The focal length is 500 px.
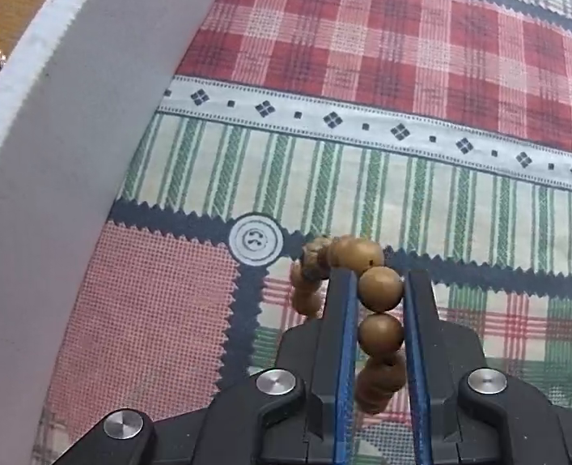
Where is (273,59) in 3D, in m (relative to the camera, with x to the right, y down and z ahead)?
(-0.008, -0.085, 0.240)

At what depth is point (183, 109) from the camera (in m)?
0.232

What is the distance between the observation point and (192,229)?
21.8 centimetres

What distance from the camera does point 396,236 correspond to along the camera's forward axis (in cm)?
21.8

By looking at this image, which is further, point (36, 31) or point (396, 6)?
point (396, 6)

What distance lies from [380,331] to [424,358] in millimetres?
33

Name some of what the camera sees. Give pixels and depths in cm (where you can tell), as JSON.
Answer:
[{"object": "wooden bead bracelet", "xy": [381, 334]}, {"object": "white box", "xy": [0, 205], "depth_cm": 13.3}, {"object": "patchwork cloth", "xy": [461, 10], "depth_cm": 24.8}]

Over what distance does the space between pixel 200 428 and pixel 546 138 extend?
0.758 ft

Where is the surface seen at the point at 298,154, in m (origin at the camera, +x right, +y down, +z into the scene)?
(0.006, -0.036, 0.227)

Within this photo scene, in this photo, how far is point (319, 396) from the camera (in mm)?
78

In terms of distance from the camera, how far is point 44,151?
0.149m

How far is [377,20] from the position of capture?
0.247 metres

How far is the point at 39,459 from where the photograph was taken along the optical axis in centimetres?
19.0

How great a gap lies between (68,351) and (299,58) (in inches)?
7.03

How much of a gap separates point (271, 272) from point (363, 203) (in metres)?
0.051

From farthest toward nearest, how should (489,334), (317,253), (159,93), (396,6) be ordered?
(396,6), (159,93), (489,334), (317,253)

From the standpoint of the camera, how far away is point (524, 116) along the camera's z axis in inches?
9.20

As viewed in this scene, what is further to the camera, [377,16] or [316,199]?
[377,16]
